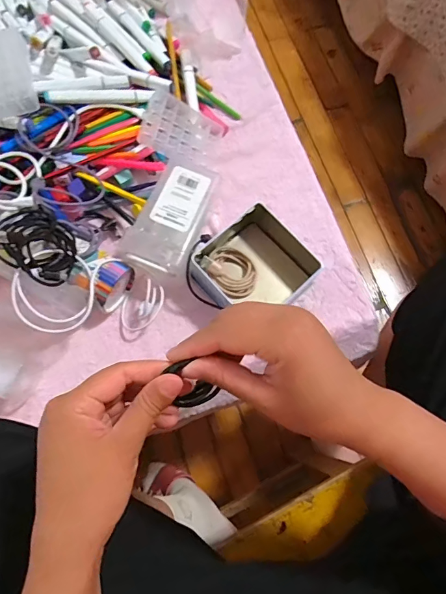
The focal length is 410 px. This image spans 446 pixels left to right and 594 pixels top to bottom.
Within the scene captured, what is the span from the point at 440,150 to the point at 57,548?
1.095 meters

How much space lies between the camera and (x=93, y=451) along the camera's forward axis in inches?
9.61

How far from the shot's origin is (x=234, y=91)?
0.623 metres

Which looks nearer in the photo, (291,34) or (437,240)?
(437,240)

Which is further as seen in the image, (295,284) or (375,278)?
(375,278)

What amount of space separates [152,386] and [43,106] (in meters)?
0.453

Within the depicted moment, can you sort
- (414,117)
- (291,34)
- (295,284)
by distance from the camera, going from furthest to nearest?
1. (291,34)
2. (414,117)
3. (295,284)

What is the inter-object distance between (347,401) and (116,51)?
593mm

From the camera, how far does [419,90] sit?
3.304 ft

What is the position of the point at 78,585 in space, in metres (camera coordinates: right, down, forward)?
(-0.079, 0.157, 0.223)

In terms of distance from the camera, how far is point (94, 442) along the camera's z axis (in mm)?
247

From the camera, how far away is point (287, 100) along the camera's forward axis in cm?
122.8

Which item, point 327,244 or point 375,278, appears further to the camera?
point 375,278

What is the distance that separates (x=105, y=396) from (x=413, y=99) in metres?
1.104

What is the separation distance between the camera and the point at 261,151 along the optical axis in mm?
600

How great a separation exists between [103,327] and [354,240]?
807mm

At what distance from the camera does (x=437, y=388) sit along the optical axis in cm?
45.8

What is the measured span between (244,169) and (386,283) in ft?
2.154

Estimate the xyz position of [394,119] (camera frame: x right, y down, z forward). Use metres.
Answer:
(0.469, -0.485, 1.122)

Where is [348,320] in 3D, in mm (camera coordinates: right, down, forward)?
(163, 31, 531)

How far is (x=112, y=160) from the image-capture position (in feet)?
1.796

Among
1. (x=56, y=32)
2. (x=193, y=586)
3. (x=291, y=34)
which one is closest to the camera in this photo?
(x=193, y=586)

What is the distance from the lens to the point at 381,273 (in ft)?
3.574
